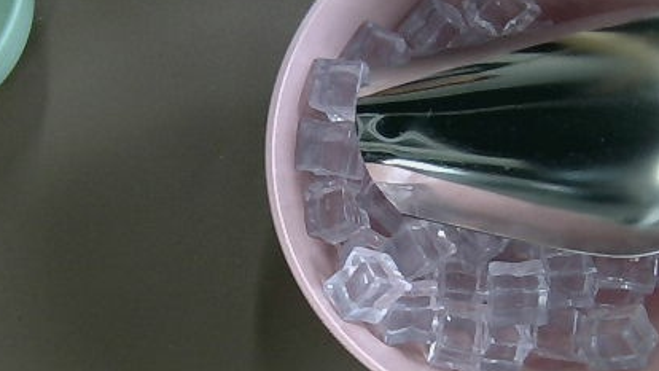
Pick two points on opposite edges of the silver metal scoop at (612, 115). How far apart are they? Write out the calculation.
Actual size ≈ 8.8 cm
Edge pixels: (593, 20), (640, 254)
Size in pixels = √((640 - 593)² + (254 - 20)²) = 239 px
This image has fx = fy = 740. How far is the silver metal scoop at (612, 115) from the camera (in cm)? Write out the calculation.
Depth = focal length × actual size / size in pixels = 740 × 8.8 / 239 = 27.2 cm
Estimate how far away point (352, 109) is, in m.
0.283
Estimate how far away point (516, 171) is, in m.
0.265
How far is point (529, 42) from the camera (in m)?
0.275
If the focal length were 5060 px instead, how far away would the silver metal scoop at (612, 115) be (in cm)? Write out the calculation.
Depth = focal length × actual size / size in pixels = 5060 × 8.8 / 239 = 186.3 cm
